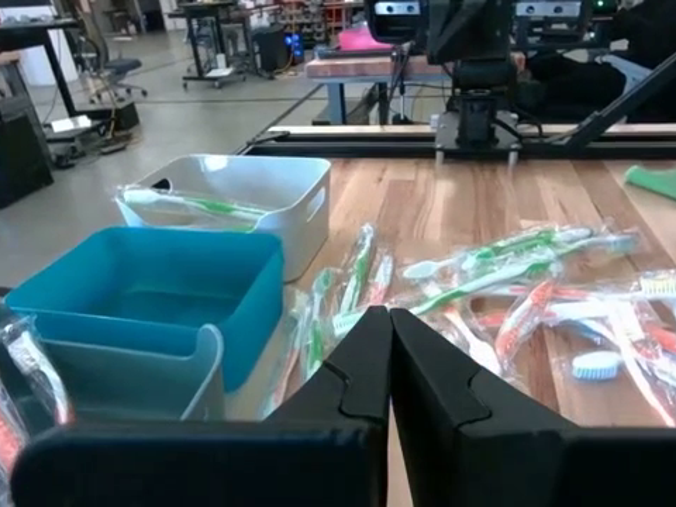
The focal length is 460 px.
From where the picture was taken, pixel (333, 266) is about 47.7 centimeters away.
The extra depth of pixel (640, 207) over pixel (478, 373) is 46.7 centimeters.
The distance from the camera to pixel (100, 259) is 43.4 centimeters.
